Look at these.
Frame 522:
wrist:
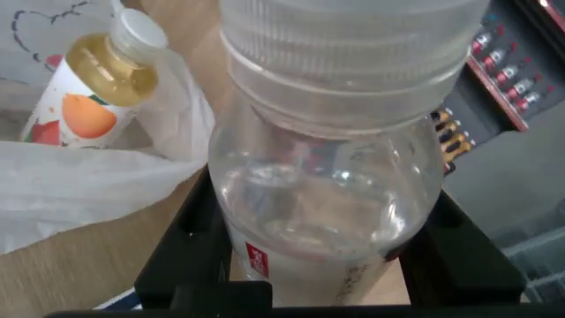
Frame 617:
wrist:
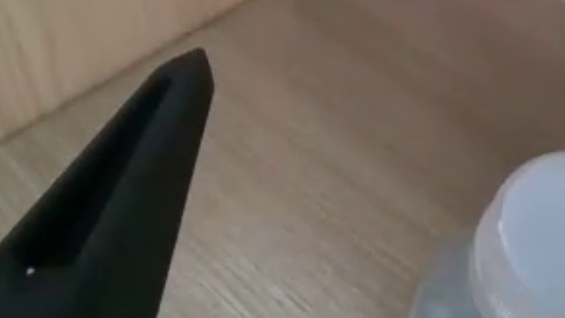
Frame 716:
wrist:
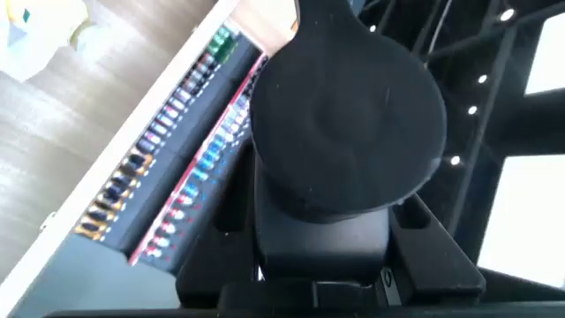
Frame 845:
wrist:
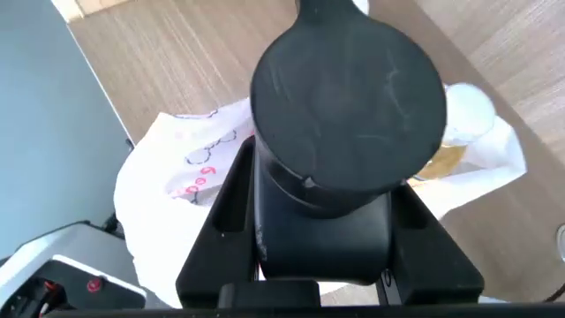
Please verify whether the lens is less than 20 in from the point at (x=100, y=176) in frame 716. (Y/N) Y.
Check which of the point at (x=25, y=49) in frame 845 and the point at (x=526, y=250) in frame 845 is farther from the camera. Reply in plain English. In terms of distance to the camera, between the point at (x=25, y=49) in frame 845 and the point at (x=526, y=250) in frame 845 the larger belongs to the point at (x=25, y=49) in frame 845.
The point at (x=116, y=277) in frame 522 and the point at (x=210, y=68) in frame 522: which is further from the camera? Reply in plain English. Ranking the point at (x=116, y=277) in frame 522 and the point at (x=210, y=68) in frame 522 by depth, the farther comes out as the point at (x=210, y=68) in frame 522.
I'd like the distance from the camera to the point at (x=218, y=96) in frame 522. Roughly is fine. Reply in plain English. From where the picture was taken, the point at (x=218, y=96) in frame 522 is about 17 in away.
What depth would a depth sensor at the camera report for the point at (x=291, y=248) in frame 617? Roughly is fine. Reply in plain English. The photo places the point at (x=291, y=248) in frame 617 at a depth of 12 in.
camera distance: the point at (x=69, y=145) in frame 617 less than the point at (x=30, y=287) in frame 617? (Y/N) N.
